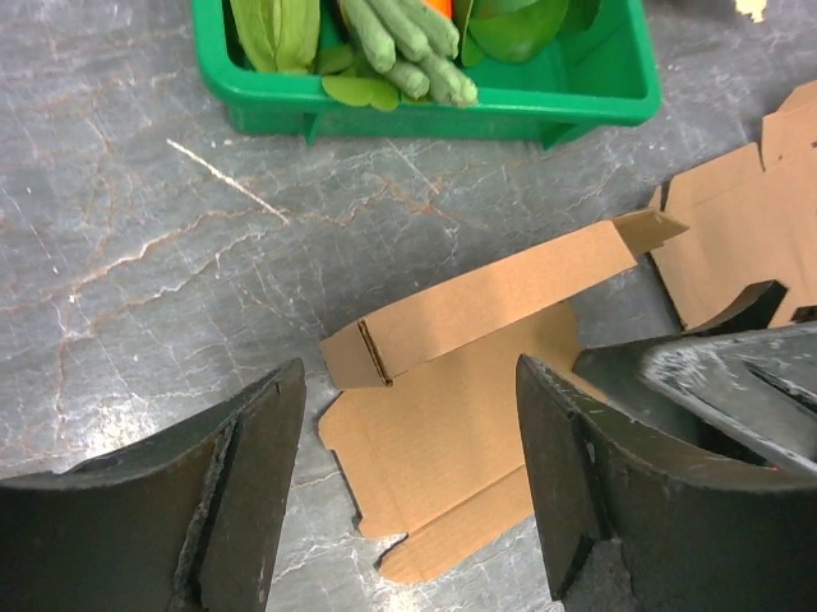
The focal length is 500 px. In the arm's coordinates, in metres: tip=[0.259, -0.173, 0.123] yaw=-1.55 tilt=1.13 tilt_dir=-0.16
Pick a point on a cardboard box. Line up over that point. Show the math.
Cardboard box: pixel (424, 430)
Spot straight below the gripper: (375, 381)
Gap right in the image ≈ 0.050 m
Gap up in the image ≈ -0.019 m
Image right, in the arm's axes = (cos(yaw), sin(yaw)) = (cos(-1.55), sin(-1.55)) = (0.021, -1.000)
Image up, in the arm's axes = (-sin(yaw), cos(yaw)) = (1.000, 0.021)
Move = gap right · image right + gap up · image up = 0.050 · (0.021, -1.000) + (-0.019) · (1.000, 0.021) = (-0.018, -0.050) m
Goal = tip + move = (0.259, -0.173) + (-0.018, -0.050) = (0.241, -0.223) m
Distance to move = √((-0.018)² + (-0.050)²) = 0.053 m
Lined up to begin with (within 0.02 m)? 0.053 ≥ 0.02, so no
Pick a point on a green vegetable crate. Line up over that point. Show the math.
Green vegetable crate: pixel (594, 77)
Spot straight below the gripper: (375, 381)
Gap right in the image ≈ 0.152 m
Gap up in the image ≈ 0.196 m
Image right, in the arm's axes = (cos(yaw), sin(yaw)) = (cos(-1.55), sin(-1.55)) = (0.021, -1.000)
Image up, in the arm's axes = (-sin(yaw), cos(yaw)) = (1.000, 0.021)
Move = gap right · image right + gap up · image up = 0.152 · (0.021, -1.000) + 0.196 · (1.000, 0.021) = (0.199, -0.148) m
Goal = tip + move = (0.259, -0.173) + (0.199, -0.148) = (0.458, -0.321) m
Distance to move = √(0.199² + (-0.148)²) = 0.248 m
Lined up to begin with (within 0.02 m)? 0.248 ≥ 0.02, so no
